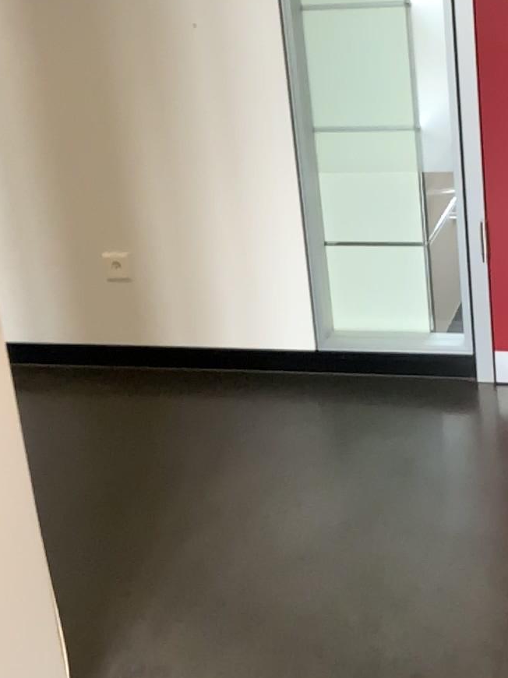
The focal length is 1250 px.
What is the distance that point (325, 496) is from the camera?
3101 millimetres

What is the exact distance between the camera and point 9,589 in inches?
87.5

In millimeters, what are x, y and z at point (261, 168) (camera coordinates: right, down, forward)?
(18, -480, 3517)

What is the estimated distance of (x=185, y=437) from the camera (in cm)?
347

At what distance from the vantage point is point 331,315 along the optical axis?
3.73 m

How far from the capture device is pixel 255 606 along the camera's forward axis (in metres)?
2.72

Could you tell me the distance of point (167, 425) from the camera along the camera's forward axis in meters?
3.55

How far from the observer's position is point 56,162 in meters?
3.76

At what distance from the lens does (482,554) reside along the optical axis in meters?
2.79

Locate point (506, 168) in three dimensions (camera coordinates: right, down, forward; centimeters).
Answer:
(67, -45, 327)

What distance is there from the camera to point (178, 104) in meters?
3.52
